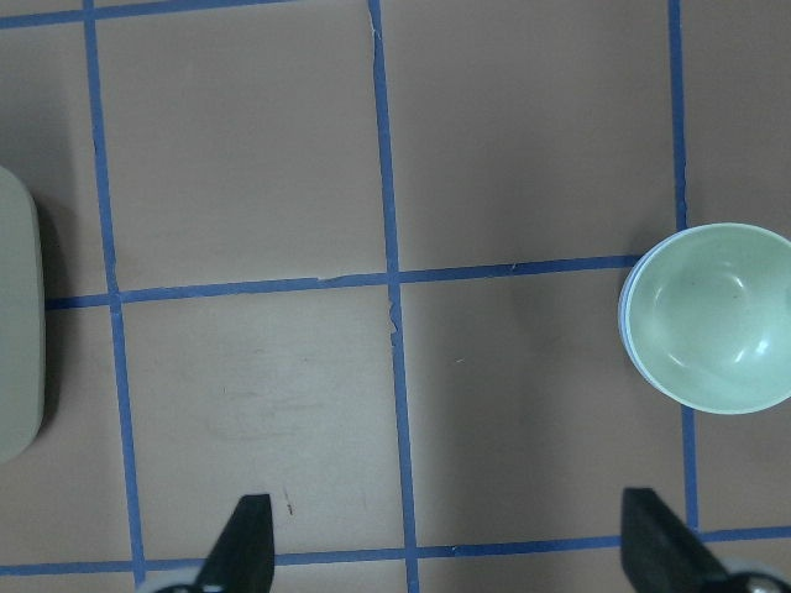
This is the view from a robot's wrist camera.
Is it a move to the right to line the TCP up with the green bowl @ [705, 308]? yes
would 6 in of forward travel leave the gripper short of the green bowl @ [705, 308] yes
